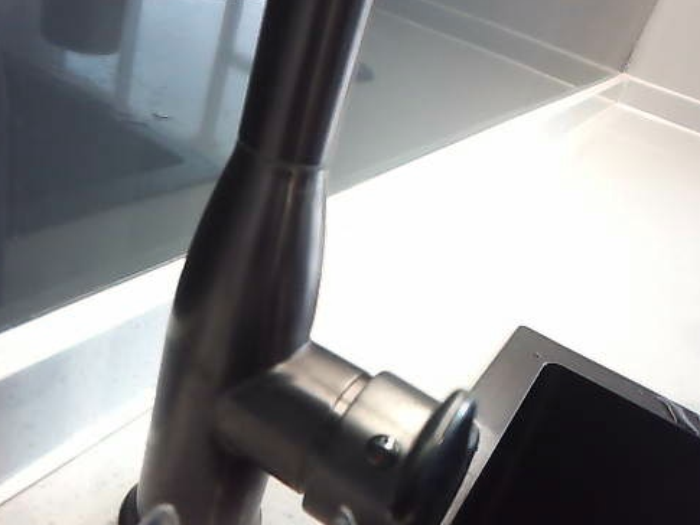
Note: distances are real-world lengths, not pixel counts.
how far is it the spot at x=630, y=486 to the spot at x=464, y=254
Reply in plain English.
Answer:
The actual distance between the spot at x=630, y=486 and the spot at x=464, y=254 is close to 18.6 centimeters.
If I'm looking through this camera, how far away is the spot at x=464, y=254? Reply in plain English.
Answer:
Looking through the camera, the spot at x=464, y=254 is about 48.4 centimeters away.
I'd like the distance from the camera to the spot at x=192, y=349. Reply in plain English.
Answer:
Relative to the camera, the spot at x=192, y=349 sits at a depth of 17.5 centimeters.
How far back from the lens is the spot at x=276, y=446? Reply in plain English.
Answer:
The estimated depth of the spot at x=276, y=446 from the camera is 17.2 centimeters.
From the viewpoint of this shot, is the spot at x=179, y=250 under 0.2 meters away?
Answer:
No
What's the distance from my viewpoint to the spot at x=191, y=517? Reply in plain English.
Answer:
The camera sees the spot at x=191, y=517 at a depth of 19.8 centimeters.
